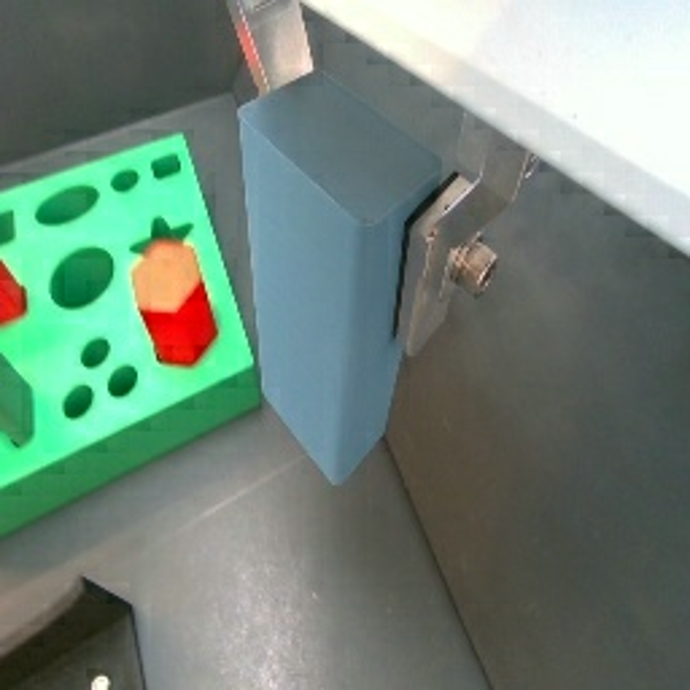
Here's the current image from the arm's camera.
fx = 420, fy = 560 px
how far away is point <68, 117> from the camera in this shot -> Approximately 18.9 inches
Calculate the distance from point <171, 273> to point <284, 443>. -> Approximately 5.3 inches
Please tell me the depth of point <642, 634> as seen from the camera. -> Approximately 8.8 inches
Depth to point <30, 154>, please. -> Approximately 18.9 inches
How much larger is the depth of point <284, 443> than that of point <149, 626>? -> Approximately 2.3 inches
